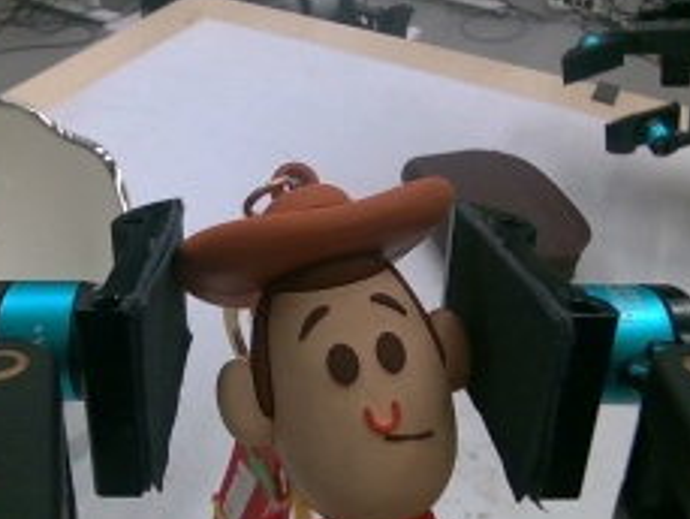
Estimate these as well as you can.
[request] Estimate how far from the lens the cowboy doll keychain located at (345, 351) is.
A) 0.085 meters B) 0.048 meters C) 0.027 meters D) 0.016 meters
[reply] A) 0.085 meters
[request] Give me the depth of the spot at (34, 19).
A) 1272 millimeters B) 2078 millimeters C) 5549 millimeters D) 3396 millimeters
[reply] B) 2078 millimeters
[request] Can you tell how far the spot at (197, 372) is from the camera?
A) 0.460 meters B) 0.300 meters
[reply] B) 0.300 meters
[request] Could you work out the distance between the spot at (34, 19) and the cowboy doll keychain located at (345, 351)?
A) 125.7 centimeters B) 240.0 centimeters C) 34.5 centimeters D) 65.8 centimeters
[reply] B) 240.0 centimeters
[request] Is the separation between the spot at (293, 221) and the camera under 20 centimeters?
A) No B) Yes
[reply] B) Yes
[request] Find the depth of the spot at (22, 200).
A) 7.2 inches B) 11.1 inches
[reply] B) 11.1 inches
